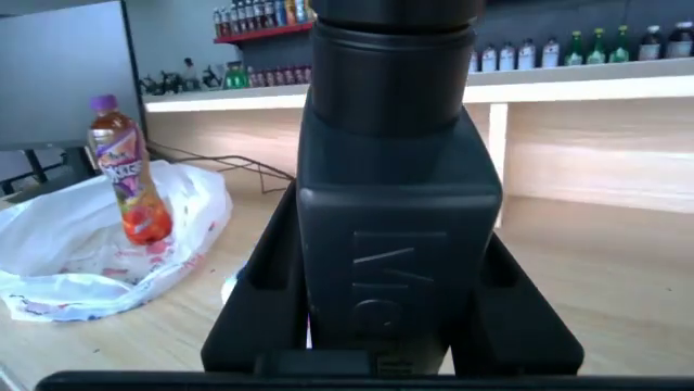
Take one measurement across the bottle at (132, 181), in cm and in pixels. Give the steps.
True span: about 21.9 cm
Endpoints: (101, 96), (154, 242)
Span in pixels = sqrt((154 - 101)^2 + (242 - 96)^2) = 155 px
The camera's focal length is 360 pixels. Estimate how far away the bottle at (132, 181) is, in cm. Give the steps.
Depth = focal length * true span / span in pixels = 360 * 21.9 / 155 = 50.9 cm
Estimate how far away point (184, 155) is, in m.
0.926
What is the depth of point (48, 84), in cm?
79.9
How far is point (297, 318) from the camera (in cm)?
7.4
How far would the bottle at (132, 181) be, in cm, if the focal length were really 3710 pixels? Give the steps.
Depth = focal length * true span / span in pixels = 3710 * 21.9 / 155 = 524.2 cm
